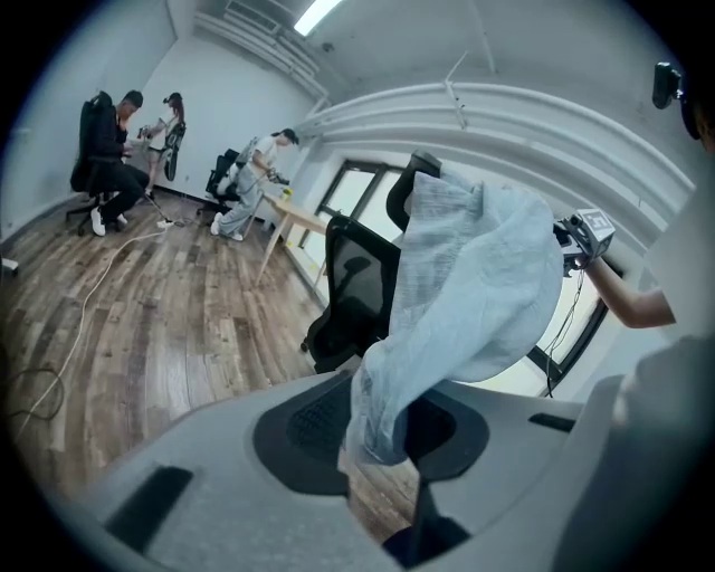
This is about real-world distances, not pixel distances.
Between the point at [227, 194] and the point at [291, 158], the distance is 1.45m.
Seen from the camera, the point at [301, 297] lies at a depth of 1.65m.
Taking depth into account, the point at [332, 265] and the point at [314, 293] are 1.54m apart.
From where the picture was taken, the point at [377, 152] is about 1.64m away.
The camera sees the point at [291, 158] at a depth of 2.43m.
The distance from the camera to the point at [227, 194] is 1.62m.
